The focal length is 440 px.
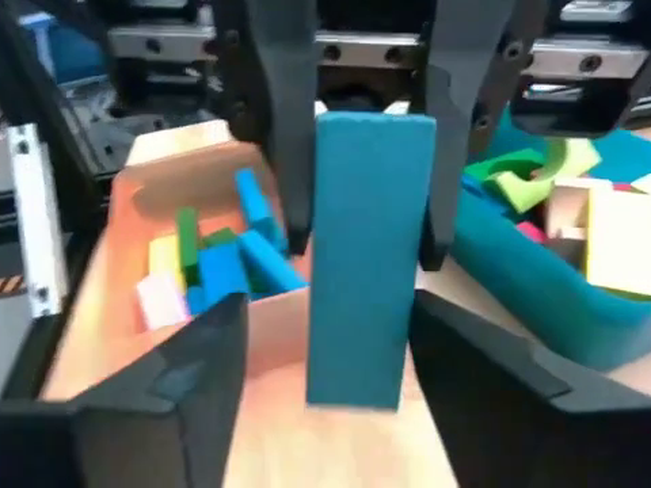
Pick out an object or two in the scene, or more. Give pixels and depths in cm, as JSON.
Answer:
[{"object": "long blue block", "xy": [361, 258], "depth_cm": 10.1}]

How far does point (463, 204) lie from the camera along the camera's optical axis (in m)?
0.276

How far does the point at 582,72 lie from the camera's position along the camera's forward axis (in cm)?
15.5

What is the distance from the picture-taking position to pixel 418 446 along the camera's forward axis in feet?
0.738

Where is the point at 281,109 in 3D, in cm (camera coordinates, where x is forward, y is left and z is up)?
(11.6, 1.2, 3.6)

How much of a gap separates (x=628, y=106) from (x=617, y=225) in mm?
91

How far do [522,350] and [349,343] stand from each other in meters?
0.043

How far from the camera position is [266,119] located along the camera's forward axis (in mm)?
122

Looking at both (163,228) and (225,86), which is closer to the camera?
(225,86)

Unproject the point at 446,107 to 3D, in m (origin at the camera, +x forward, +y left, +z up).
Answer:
(0.122, -0.032, 0.037)

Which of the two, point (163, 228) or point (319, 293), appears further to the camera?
point (163, 228)

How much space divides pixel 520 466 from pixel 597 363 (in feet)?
0.673

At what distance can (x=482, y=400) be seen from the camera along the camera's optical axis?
0.076m

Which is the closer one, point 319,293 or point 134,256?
point 319,293

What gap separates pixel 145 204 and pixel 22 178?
0.096m

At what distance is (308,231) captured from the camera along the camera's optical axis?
0.354 ft

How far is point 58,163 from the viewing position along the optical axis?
1.134 ft

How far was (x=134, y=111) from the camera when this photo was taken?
0.164 meters
